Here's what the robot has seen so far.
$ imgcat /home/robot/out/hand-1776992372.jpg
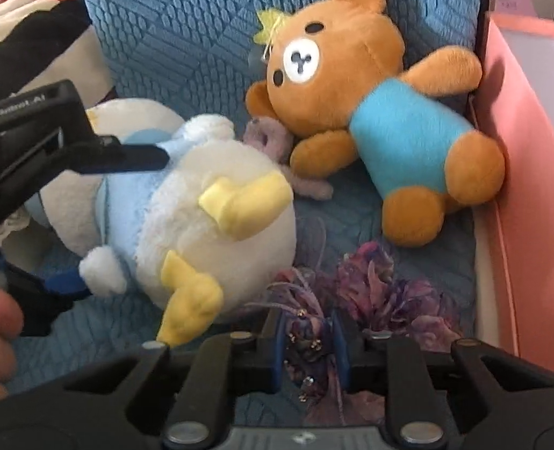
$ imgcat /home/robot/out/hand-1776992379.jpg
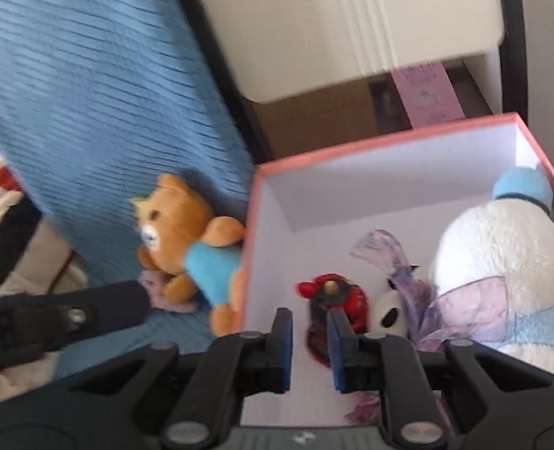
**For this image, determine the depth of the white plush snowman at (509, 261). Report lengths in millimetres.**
257 mm.

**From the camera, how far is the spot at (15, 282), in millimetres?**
507 mm.

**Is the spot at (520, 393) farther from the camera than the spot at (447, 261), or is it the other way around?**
The spot at (447, 261).

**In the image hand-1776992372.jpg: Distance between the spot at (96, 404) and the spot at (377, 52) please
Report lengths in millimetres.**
252 mm.

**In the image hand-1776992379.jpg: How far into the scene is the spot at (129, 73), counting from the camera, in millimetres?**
365 mm.

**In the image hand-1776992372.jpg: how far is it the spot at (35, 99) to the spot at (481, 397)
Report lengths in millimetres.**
184 mm.

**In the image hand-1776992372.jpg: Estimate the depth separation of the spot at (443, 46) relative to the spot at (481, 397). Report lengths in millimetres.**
197 mm.

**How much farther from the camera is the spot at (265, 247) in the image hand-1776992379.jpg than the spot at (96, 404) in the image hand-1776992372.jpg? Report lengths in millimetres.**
344 mm.

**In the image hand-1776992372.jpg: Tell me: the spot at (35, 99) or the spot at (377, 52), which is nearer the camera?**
The spot at (35, 99).

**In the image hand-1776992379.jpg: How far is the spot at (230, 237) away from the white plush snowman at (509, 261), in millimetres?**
285 mm.

